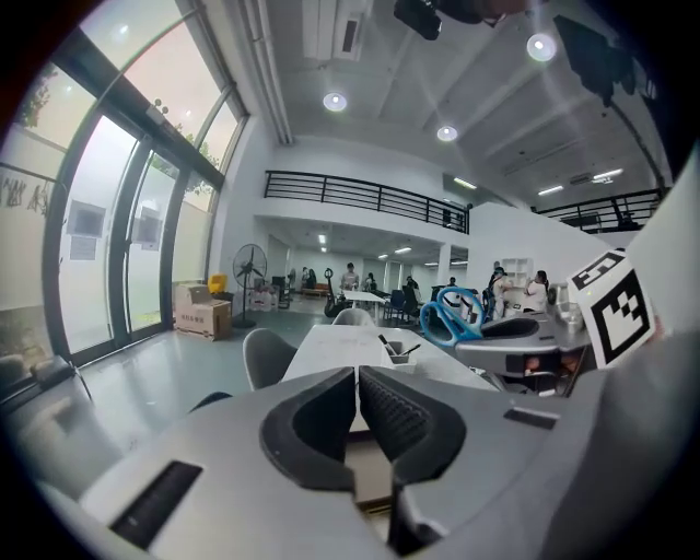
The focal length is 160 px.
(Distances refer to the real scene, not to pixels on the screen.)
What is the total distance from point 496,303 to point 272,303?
498.0 cm

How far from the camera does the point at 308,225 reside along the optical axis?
4.67 meters

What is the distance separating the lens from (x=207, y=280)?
98.24 inches

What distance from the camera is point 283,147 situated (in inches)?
143.17

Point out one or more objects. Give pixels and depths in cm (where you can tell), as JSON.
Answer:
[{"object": "scissors", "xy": [451, 316]}, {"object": "pen cup", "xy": [394, 352], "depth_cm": 55.4}]

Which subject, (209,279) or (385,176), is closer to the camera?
(209,279)

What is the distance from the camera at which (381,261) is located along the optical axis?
6.53 meters

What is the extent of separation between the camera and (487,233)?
3536 millimetres

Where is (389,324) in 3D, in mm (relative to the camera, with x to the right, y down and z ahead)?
(927, 1024, 3886)

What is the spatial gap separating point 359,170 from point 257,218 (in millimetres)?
2928

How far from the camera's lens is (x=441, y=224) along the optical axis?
436.2cm

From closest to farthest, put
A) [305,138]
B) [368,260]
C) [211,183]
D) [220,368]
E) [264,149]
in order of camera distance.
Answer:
[220,368]
[211,183]
[264,149]
[305,138]
[368,260]

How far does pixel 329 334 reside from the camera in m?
0.86

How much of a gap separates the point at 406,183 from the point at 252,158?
12.838 ft

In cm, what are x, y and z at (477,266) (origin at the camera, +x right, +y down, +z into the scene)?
(341.6, -43.5, 384.9)

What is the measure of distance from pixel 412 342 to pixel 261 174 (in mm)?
4697

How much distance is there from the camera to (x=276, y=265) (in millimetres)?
5748

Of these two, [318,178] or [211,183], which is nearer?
[211,183]
